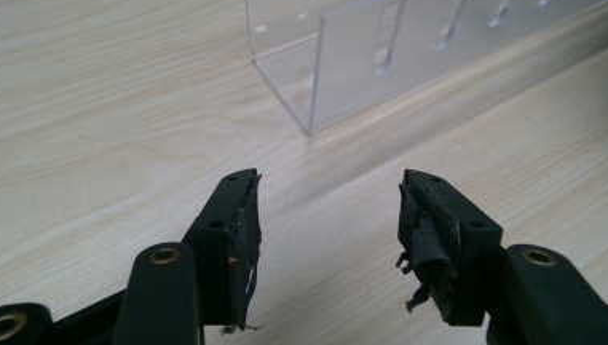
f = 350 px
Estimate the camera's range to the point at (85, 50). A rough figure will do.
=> 218 mm
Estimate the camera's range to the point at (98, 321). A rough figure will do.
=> 67 mm
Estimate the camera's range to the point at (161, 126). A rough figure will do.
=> 191 mm
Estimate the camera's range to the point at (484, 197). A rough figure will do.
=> 177 mm
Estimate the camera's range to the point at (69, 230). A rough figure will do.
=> 158 mm
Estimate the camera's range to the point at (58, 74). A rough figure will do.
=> 207 mm
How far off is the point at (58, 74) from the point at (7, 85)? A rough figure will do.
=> 27 mm
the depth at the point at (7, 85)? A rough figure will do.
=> 200 mm
